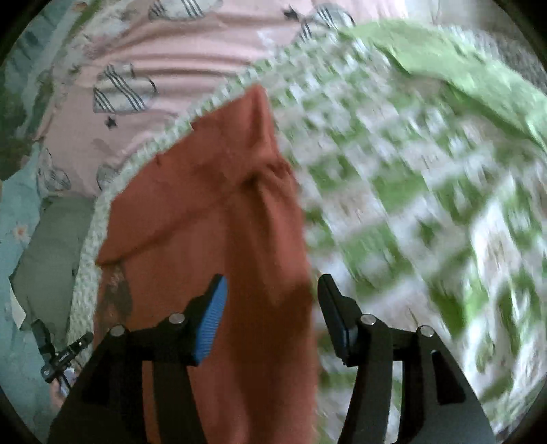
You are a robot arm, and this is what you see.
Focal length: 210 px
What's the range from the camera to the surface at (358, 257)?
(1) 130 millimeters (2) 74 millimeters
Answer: 1
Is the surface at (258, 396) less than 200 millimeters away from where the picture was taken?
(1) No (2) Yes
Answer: 2
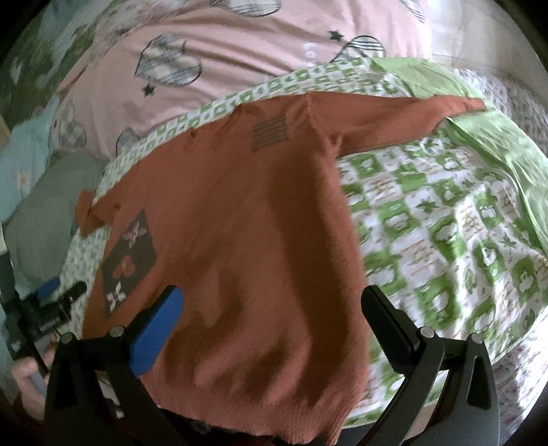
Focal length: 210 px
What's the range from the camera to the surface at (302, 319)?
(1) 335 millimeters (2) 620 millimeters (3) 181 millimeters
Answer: 3
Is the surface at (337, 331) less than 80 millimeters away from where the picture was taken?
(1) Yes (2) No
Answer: 2
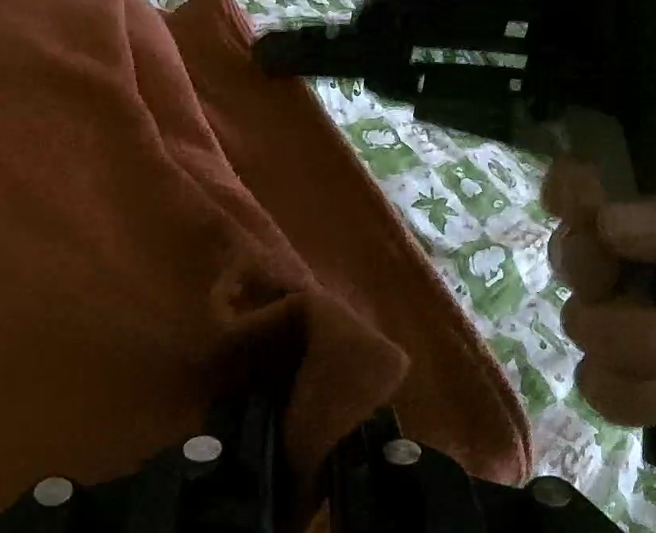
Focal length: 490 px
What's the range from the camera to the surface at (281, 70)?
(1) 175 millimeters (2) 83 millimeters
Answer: 1
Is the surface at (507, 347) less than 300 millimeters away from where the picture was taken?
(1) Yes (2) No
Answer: 1
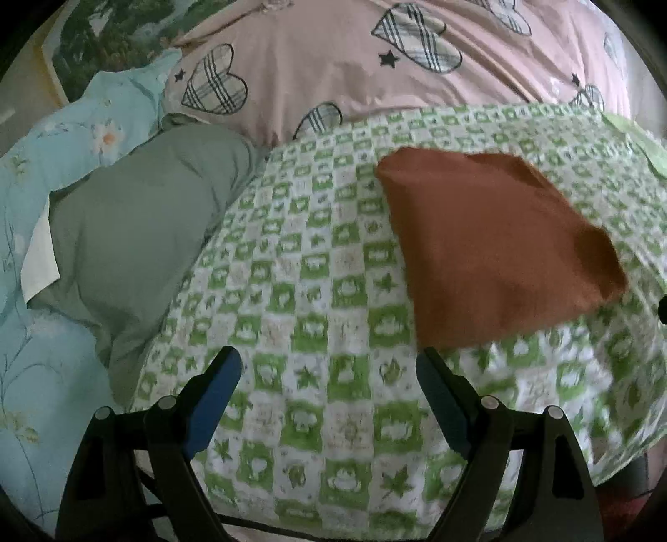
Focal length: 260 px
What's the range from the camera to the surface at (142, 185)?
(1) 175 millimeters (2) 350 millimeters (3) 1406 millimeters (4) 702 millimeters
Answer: 2
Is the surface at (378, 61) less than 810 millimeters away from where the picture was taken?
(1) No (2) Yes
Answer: 2
